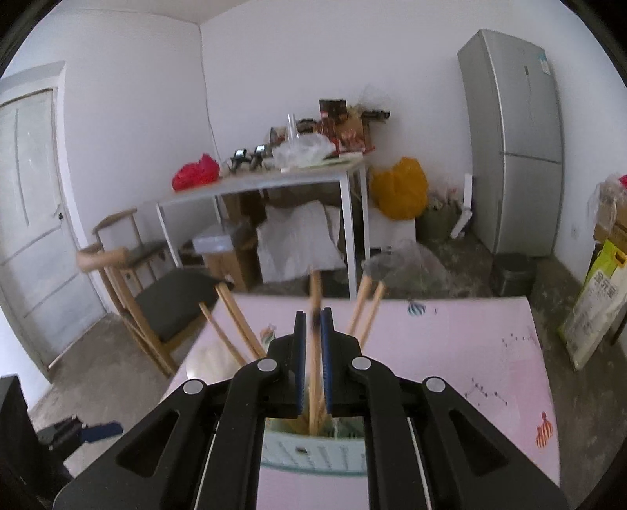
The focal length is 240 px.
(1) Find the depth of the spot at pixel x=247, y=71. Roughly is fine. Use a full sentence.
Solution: The depth at the spot at pixel x=247, y=71 is 1.8 m.
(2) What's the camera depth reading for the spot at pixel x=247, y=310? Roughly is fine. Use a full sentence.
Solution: By my estimate, the spot at pixel x=247, y=310 is 0.5 m from the camera.
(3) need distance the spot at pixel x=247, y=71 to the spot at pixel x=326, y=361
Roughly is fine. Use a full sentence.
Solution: As the crow flies, the spot at pixel x=247, y=71 to the spot at pixel x=326, y=361 is 2.6 m.
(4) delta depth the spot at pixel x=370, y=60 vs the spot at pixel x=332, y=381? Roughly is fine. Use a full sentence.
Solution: How much farther the spot at pixel x=370, y=60 is than the spot at pixel x=332, y=381 from the camera: 1.4 m.
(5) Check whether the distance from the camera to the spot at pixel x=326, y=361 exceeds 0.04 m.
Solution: Yes.
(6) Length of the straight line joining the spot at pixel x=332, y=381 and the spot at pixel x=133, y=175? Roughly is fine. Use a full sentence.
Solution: A straight line from the spot at pixel x=332, y=381 to the spot at pixel x=133, y=175 would be 2.1 m long.
